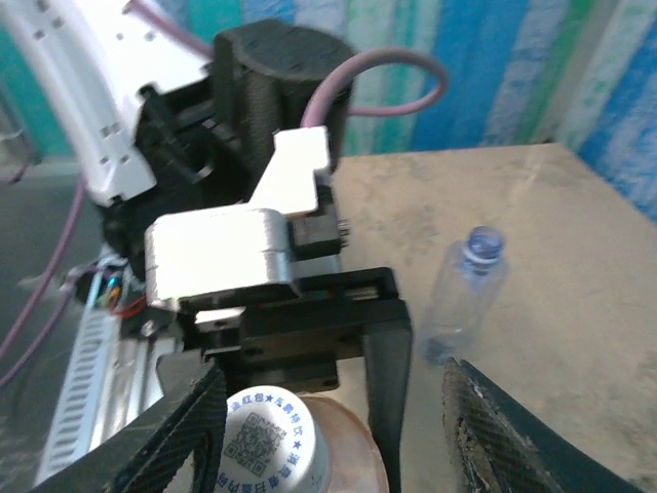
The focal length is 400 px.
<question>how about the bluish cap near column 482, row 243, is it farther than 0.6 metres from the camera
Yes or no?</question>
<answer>No.</answer>
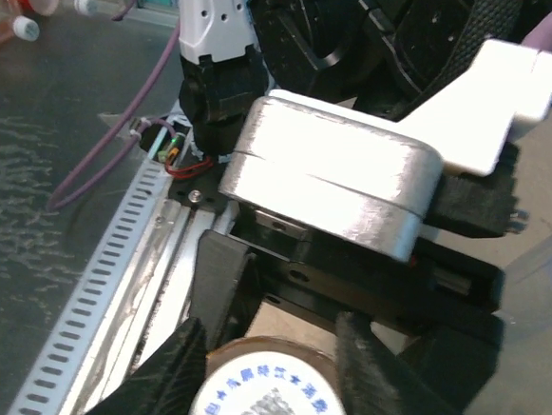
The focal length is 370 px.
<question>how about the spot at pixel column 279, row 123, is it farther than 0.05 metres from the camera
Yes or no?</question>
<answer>Yes.</answer>
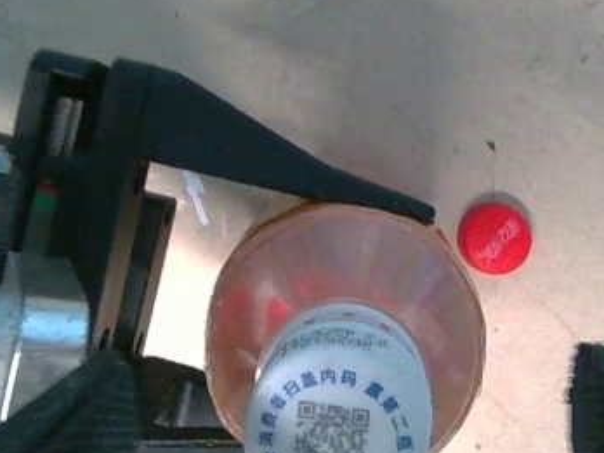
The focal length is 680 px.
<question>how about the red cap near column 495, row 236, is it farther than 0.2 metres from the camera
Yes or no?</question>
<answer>Yes.</answer>
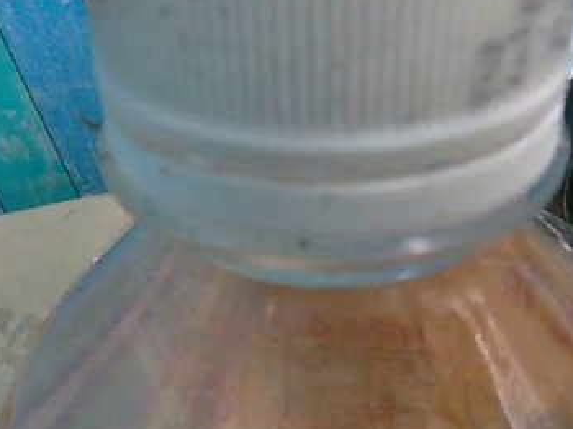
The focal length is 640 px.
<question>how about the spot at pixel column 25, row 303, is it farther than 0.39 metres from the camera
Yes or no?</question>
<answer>Yes.</answer>
